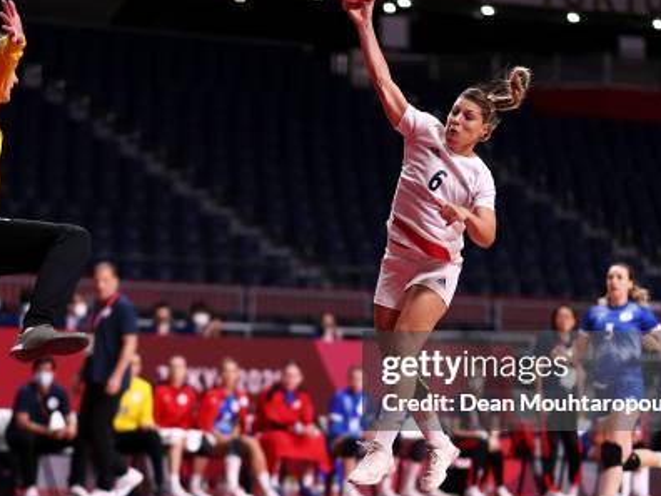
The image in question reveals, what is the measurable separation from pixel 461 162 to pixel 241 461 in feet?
38.3

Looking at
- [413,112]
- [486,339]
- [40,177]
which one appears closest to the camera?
[413,112]

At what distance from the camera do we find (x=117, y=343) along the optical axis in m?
15.7

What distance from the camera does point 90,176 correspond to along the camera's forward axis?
2812 centimetres

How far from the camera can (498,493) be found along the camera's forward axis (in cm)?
1978

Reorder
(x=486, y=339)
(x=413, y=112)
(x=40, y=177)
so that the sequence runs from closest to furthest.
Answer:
(x=413, y=112)
(x=486, y=339)
(x=40, y=177)

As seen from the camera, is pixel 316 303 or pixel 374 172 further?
pixel 374 172

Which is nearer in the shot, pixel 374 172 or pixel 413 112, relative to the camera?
pixel 413 112

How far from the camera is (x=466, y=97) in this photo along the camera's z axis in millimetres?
8473

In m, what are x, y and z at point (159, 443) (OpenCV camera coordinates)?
(-1.74, 1.98, 17.90)

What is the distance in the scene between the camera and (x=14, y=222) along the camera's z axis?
760 cm

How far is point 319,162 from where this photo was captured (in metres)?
30.8

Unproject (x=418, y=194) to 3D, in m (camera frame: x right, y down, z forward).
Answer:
(0.42, -0.25, 8.43)

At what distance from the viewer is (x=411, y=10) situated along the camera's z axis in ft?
111

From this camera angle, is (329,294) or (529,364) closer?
(529,364)

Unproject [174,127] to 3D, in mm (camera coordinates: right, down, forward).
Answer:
(-2723, -2098, 30857)

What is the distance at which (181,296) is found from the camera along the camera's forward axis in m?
23.5

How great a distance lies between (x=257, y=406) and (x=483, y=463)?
2628 mm

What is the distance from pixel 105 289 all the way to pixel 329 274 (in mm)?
11685

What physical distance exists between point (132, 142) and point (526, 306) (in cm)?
849

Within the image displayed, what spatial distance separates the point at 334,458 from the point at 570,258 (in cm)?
1152

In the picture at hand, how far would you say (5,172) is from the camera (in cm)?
2708

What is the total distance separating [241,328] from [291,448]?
4.38 metres
